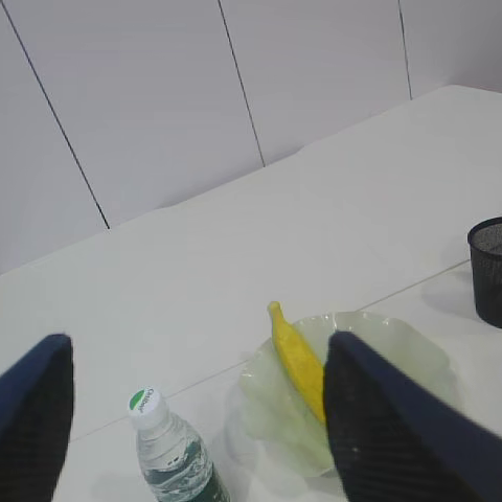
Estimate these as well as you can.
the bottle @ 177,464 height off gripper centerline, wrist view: down: 261 mm
